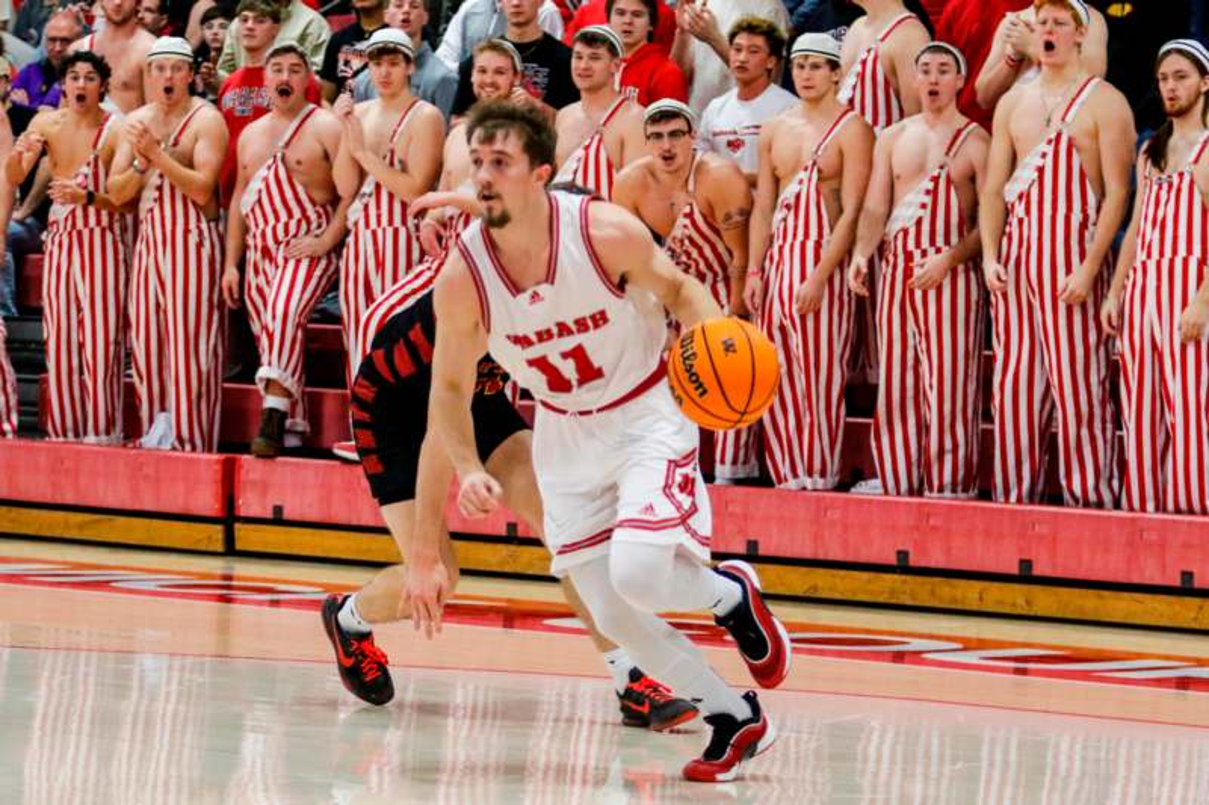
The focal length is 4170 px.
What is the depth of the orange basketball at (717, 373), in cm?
1029.7
